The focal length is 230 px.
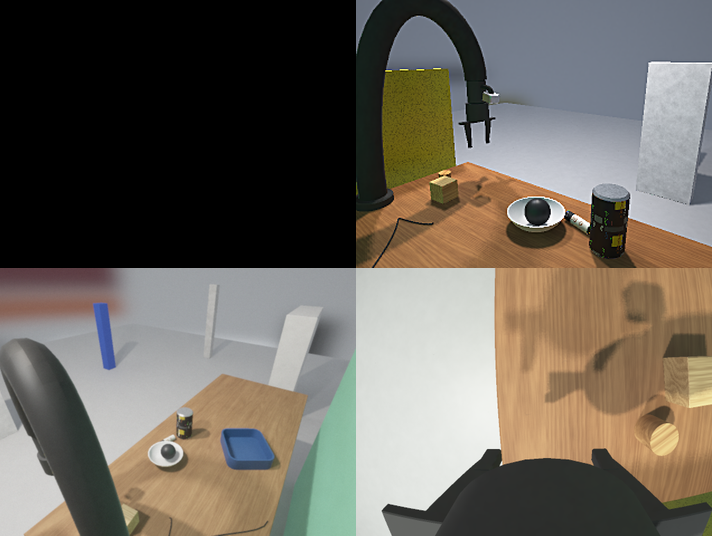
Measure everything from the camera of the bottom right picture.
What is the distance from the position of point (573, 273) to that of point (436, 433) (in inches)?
37.81

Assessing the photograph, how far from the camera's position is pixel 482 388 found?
0.953 meters

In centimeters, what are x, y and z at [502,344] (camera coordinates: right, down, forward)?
(-3.2, -5.7, 22.6)

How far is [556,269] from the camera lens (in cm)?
21.2

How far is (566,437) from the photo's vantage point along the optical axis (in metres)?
0.238

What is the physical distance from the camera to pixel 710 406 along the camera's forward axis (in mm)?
228

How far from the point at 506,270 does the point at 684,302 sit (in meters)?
0.205

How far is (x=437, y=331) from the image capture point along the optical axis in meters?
0.920

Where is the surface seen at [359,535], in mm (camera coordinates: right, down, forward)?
(-1303, 935, 1132)

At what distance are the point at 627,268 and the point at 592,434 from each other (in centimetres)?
18.9

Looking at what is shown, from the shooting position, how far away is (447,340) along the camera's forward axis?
926mm

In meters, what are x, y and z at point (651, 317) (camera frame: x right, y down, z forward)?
(0.126, -0.095, 0.216)

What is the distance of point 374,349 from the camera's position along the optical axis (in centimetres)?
93.6

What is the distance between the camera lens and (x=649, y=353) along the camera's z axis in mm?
222

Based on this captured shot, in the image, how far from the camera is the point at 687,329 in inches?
8.49
